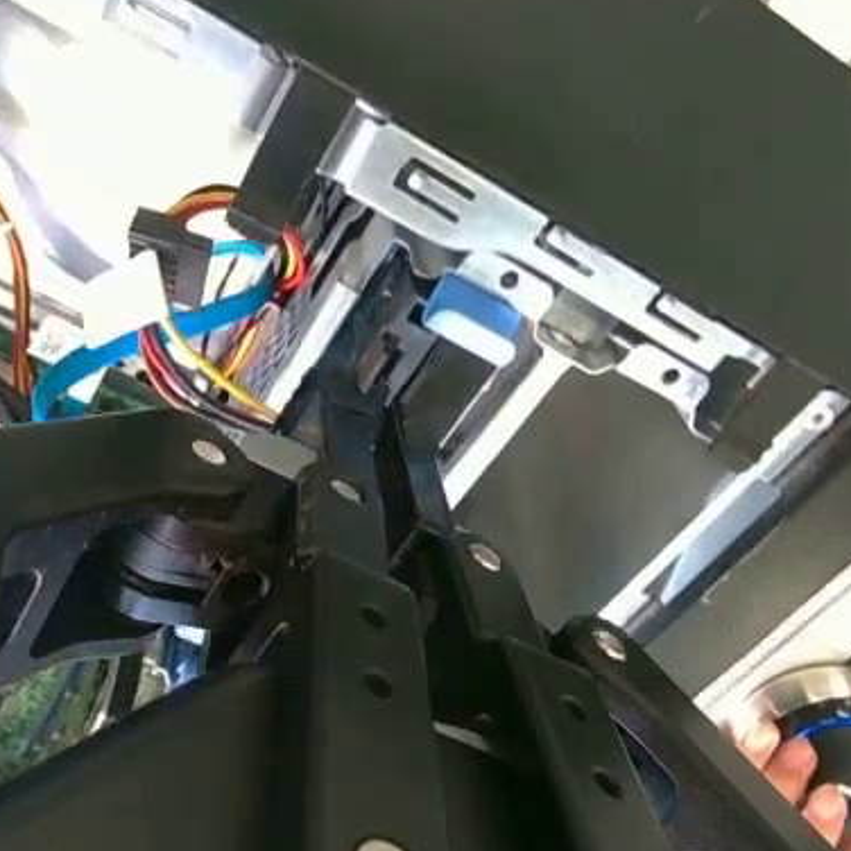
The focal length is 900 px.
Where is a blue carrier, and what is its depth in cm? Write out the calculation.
Pixel: (462, 315)
Edge pixels: (425, 292), (515, 340)
Apparent size = sqrt((515 - 425)^2 + (340 - 292)^2) = 102 px
Real size ≈ 1.8 cm
Depth = focal length * real size / apparent size = 900 * 1.8 / 102 = 15.9 cm
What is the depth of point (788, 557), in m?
0.16
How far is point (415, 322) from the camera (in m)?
0.16
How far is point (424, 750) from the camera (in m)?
0.08
